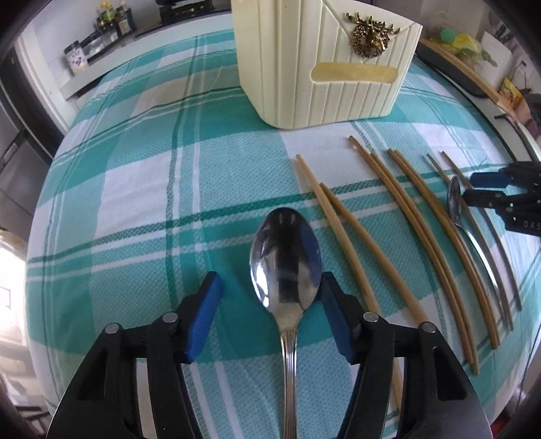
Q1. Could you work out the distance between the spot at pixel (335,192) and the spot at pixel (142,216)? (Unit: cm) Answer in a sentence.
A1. Measured in 3D, the distance from the spot at pixel (335,192) to the spot at pixel (142,216) is 14.8 centimetres.

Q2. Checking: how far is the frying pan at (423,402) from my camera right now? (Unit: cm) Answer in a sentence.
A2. The camera can't see the frying pan from here.

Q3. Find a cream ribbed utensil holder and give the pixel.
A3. (324,64)

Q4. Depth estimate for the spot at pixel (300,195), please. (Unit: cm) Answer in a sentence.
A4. The spot at pixel (300,195) is at a depth of 14.7 centimetres.

